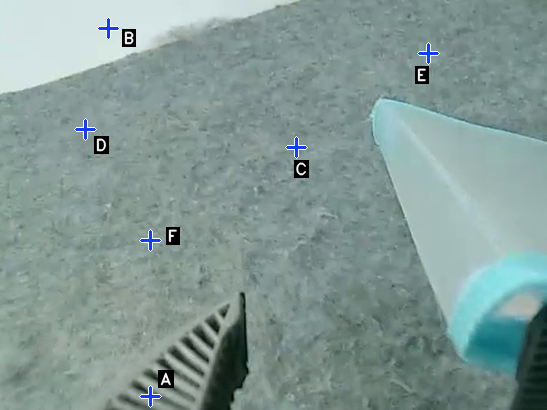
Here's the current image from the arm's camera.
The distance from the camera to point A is nine centimetres.
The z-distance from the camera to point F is twenty-nine centimetres.
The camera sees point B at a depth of thirty-eight centimetres.
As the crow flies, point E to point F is twenty centimetres.
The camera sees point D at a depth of thirty-four centimetres.
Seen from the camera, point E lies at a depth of thirty-two centimetres.
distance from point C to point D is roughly fourteen centimetres
